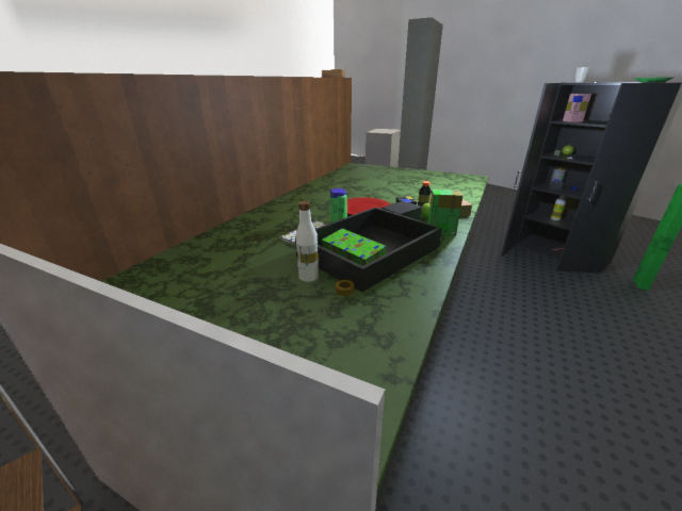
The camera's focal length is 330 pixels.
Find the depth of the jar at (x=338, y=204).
~1.295m
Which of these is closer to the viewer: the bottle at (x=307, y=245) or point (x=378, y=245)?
the bottle at (x=307, y=245)
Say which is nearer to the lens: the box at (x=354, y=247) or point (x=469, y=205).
the box at (x=354, y=247)
